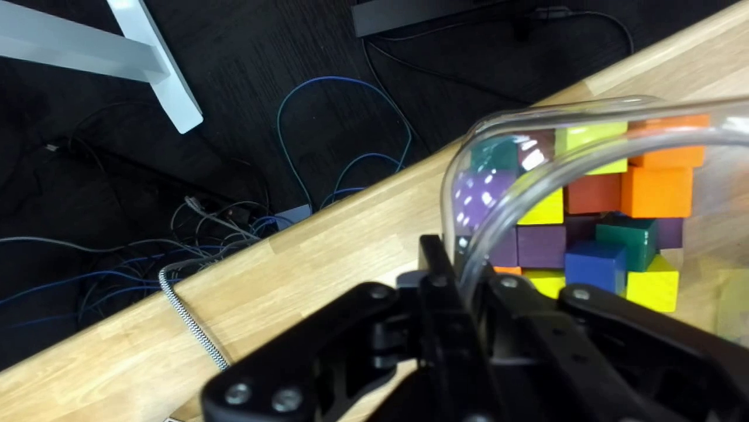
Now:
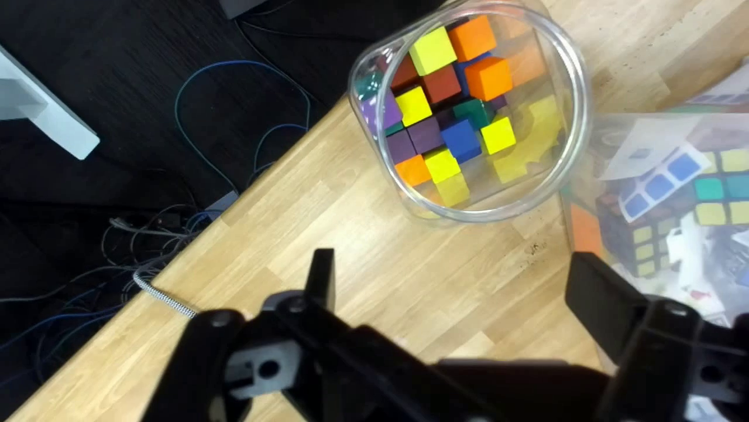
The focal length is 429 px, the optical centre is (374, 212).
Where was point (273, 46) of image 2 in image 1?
[392, 74]
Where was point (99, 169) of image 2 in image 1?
[194, 147]
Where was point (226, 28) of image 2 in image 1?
[352, 45]
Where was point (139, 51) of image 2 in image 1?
[265, 47]
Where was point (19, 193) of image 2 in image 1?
[120, 148]
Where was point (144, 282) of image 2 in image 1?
[167, 284]
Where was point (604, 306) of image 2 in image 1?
on the gripper
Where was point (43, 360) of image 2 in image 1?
[87, 307]
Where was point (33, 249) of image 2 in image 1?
[114, 202]
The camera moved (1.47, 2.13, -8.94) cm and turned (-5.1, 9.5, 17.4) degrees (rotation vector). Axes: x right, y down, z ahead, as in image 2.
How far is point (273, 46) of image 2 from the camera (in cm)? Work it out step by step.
Match in image 1: (392, 74)
Lens distortion: small
Without the rotation = (392, 74) rotated by (5.1, -9.5, -17.4) degrees = (271, 41)
Parallax in y = 41 − 46 = -5 px, too small to triangulate
Depth ≈ 105.3 cm
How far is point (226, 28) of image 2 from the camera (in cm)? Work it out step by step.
Match in image 1: (352, 45)
Lens distortion: small
Without the rotation = (352, 45) rotated by (5.1, -9.5, -17.4) degrees = (219, 20)
Parallax in y = 20 − 28 = -8 px, too small to triangulate
Depth ≈ 104.2 cm
